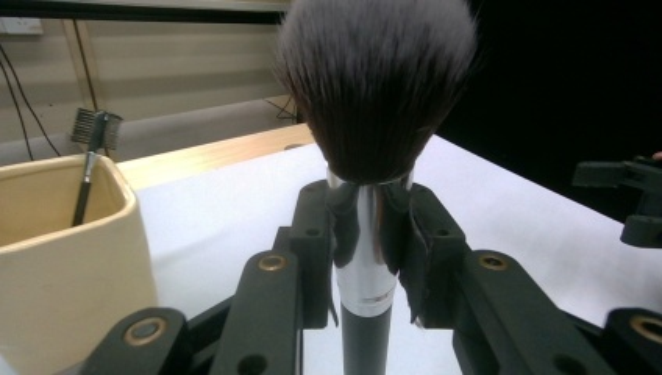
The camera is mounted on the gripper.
Prompt: distance camera the small comb-headed brush near <96, 130>
Options: 15.3 inches | 47.5 inches | 26.9 inches | 8.7 inches
Response: 8.7 inches

Prompt: distance camera the surface at <363, 278>
Options: 17.2 inches | 3.7 inches | 36.9 inches | 8.0 inches
Response: 3.7 inches

Prompt: distance camera the surface at <75, 172>
Options: 1.2 inches | 8.8 inches | 2.3 inches | 4.5 inches
Response: 8.8 inches

Prompt: distance camera the surface at <253, 19>
Options: 22.3 inches | 86.1 inches | 43.8 inches
Response: 43.8 inches

Prompt: distance camera the surface at <60, 161>
Options: 8.5 inches | 12.7 inches
Response: 8.5 inches

Prompt: distance camera the surface at <519, 124>
Options: 20.8 inches | 64.7 inches | 114.1 inches | 36.7 inches
Response: 36.7 inches

